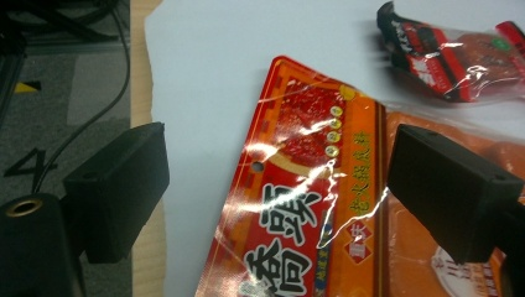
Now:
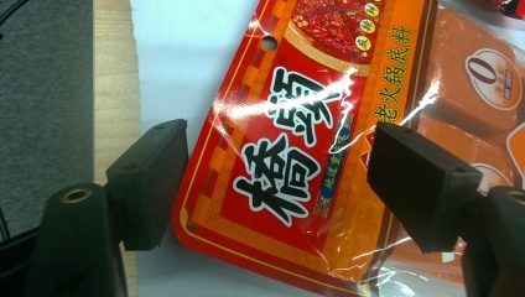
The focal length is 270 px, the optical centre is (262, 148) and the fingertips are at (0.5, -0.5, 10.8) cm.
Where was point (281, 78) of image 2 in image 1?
[269, 193]
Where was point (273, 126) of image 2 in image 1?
[267, 234]
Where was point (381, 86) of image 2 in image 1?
[353, 183]
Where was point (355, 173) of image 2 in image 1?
[342, 264]
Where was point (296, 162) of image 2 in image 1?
[290, 261]
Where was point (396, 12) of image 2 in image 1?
[355, 122]
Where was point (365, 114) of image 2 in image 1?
[343, 210]
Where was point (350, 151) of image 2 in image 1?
[334, 243]
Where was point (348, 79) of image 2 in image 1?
[324, 183]
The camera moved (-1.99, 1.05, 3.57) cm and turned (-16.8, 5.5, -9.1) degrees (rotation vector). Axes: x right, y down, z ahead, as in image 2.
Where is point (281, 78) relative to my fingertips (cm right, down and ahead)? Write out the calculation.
Match in image 1: (269, 193)
Lens distortion: small
Corrected for the turn = (269, 193) rotated by (16.8, -5.5, 9.1) degrees = (242, 112)
Shift in x = 242 − 281 = -39 px
Pixels from centre = 242 − 262 = -20 px
Depth = (focal length × move right − pixels from centre × move ahead) ÷ shift = (270 × (-1.99) − (-20) × 3.57) ÷ (-39) = (-537.3 − (-71.4)) ÷ (-39) = -465.9 ÷ (-39) = 11.9 cm
Right of the camera = (x − centre x) × depth ÷ focal length = (281 − 262) × 11.9 ÷ 270 = 0.8 cm
Down from the camera = (y − centre y) × depth ÷ focal length = (78 − 148) × 11.9 ÷ 270 = -3.1 cm
From the fingertips = (right, down, depth) − fingertips = (0.8, -3.1, 11.9) − (0.5, -0.5, 10.8) = (0.3, -2.6, 1.1) cm
Would closing now pinch that exact spot? no
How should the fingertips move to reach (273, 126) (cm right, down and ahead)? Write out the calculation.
Match in image 1: (267, 234)
Lens distortion: small
Corrected for the turn = (267, 234) rotated by (16.8, -5.5, 9.1) degrees = (234, 150)
Shift in x = 234 − 273 = -39 px
Pixels from centre = 234 − 262 = -28 px
Depth = (focal length × move right − pixels from centre × move ahead) ÷ shift = (270 × (-1.99) − (-28) × 3.57) ÷ (-39) = (-537.3 − (-99.96)) ÷ (-39) = -437.34 ÷ (-39) = 11.2 cm
Right of the camera = (x − centre x) × depth ÷ focal length = (273 − 262) × 11.2 ÷ 270 = 0.5 cm
Down from the camera = (y − centre y) × depth ÷ focal length = (126 − 148) × 11.2 ÷ 270 = -0.9 cm
From the fingertips = (right, down, depth) − fingertips = (0.5, -0.9, 11.2) − (0.5, -0.5, 10.8) = (0.0, -0.4, 0.4) cm
Would closing now pinch that exact spot? maybe
